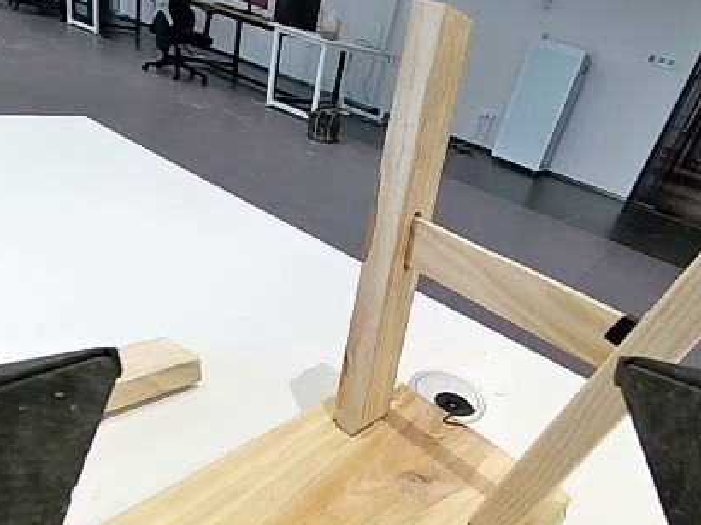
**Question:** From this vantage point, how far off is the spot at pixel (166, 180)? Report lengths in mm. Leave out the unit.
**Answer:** 649

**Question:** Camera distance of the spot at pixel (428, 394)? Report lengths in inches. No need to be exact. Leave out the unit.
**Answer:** 14

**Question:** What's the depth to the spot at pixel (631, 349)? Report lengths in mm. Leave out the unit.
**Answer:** 190

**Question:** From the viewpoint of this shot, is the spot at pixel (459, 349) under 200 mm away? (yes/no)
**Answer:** no

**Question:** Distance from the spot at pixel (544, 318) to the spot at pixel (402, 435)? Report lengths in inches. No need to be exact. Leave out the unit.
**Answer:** 4

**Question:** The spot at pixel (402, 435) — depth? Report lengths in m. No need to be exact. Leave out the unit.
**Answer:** 0.29

